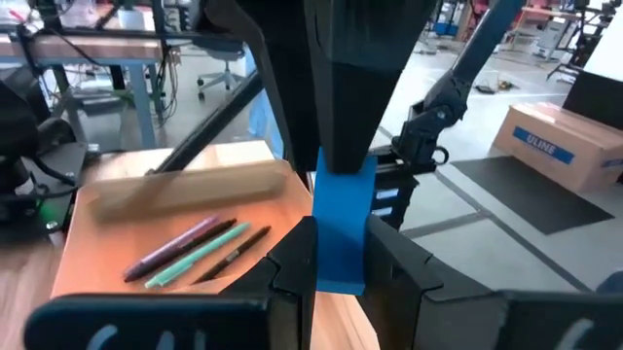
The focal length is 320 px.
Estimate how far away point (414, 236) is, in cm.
172.8
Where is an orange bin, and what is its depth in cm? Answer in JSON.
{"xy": [117, 243], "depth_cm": 38.0}
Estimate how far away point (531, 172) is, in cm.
248.1
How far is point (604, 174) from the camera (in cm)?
233.6
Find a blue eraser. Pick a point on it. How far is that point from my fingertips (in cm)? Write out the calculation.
Where the fingertips would meet: at (342, 233), depth ≈ 11.0 cm
Blue eraser: at (343, 209), depth ≈ 9.8 cm
Forward = object depth - fingertip depth = 9.8 - 11.0 = -1.2 cm
Right of the fingertips ≈ -0.1 cm
Down from the fingertips ≈ -0.9 cm
Straight-line distance = √(forward² + right² + down²) = √((-1.2)² + (-0.1)² + (-0.9)²) = 1.5 cm
